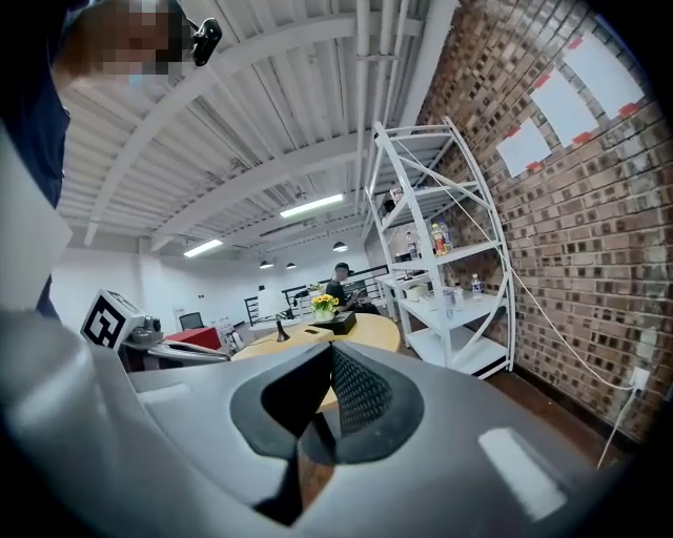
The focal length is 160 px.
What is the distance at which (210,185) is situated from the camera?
190.0cm

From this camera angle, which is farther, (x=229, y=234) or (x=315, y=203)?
(x=229, y=234)

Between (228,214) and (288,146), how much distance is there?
6.567 feet

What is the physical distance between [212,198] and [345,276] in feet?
7.795

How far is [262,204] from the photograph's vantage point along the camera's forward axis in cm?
291.0

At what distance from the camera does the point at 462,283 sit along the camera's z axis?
125.9cm

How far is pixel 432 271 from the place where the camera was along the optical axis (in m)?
0.751

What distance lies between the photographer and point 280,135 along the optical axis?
152.9cm

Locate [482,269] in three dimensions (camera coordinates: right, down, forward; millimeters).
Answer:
(1112, 37, 964)

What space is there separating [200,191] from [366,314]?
2.948 m

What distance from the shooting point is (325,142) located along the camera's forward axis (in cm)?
178.0

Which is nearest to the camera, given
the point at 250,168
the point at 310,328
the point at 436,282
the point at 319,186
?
the point at 436,282

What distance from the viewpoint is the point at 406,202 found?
83.5cm

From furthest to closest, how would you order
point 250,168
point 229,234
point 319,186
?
point 229,234, point 319,186, point 250,168

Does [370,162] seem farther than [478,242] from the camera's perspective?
Yes

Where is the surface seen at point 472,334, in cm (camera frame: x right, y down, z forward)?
(120.6, 62.5, 108.4)

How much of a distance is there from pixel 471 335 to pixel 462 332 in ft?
0.363

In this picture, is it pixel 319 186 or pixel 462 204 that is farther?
pixel 319 186

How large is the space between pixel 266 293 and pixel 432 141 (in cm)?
153.2

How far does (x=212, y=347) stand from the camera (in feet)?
5.053

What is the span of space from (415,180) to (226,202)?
2.553 meters

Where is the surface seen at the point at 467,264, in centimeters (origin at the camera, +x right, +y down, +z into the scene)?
(111.7, -0.4, 113.4)

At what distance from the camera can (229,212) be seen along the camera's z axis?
2776mm
